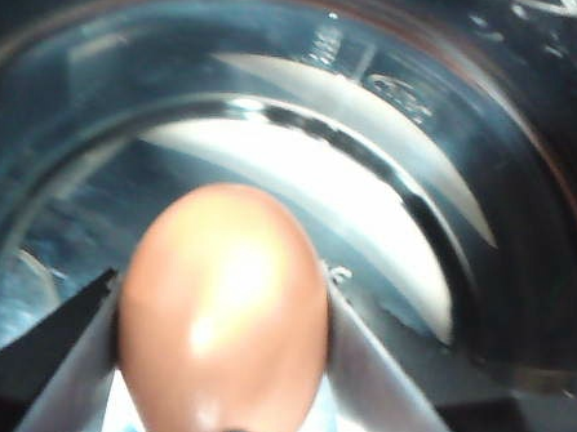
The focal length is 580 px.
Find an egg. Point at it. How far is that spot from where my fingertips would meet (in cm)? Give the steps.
Where the fingertips would meet: pixel (229, 283), depth ≈ 13.4 cm
Egg: pixel (223, 302), depth ≈ 10.1 cm
Forward = object depth − fingertip depth = 10.1 − 13.4 = -3.3 cm
Right of the fingertips ≈ -0.1 cm
Down from the fingertips ≈ -0.3 cm
Total distance = √(forward² + right² + down²) = √((-3.3)² + (-0.1)² + (-0.3)²) = 3.3 cm
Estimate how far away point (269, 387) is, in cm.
10.0
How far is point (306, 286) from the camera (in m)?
0.110
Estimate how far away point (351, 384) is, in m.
0.109
